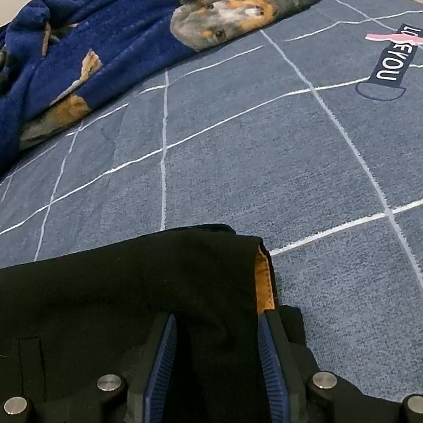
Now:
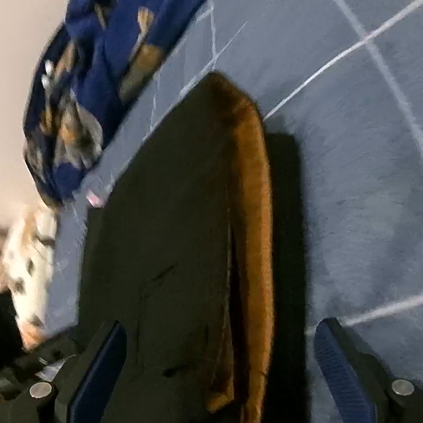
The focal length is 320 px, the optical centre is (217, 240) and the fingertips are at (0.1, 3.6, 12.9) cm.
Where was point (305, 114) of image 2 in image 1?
[310, 280]
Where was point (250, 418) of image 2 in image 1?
out of view
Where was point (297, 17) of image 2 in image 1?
[295, 147]
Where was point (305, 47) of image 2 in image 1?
[307, 190]
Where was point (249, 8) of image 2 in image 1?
[223, 106]
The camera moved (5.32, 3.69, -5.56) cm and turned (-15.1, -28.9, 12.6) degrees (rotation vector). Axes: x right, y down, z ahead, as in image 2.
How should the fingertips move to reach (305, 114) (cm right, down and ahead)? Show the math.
In image 1: (310, 280)
Lens distortion: large, but it mostly cancels out here
With the camera's turn undone = (310, 280) rotated by (15.1, 28.9, -12.6) degrees = (540, 140)
Disparity in x = 540 - 305 = 235 px
Pixels from centre = 540 - 217 = 323 px
Depth = (focal length * move right - pixels from centre * move ahead) / disparity = (320 * 5.32 - 323 * (-5.56)) / 235 = (1702.4 - (-1795.88)) / 235 = 3498.28 / 235 = 14.9 cm
Right of the camera: about 4.4 cm
Down from the camera: about -6.4 cm
Offset = (right, down, depth) - fingertips = (4.4, -6.4, 14.9) - (0.1, 3.6, 12.9) = (4.3, -10.0, 2.0) cm
Between the fingers? no
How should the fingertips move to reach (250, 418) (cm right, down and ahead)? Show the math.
In image 1: out of view, so can't triangulate
Depth by eye: about 11.2 cm
Right of the camera: about 1.3 cm
Down from the camera: about 7.1 cm
Offset = (right, down, depth) - fingertips = (1.3, 7.1, 11.2) - (0.1, 3.6, 12.9) = (1.2, 3.5, -1.7) cm
Between the fingers? no
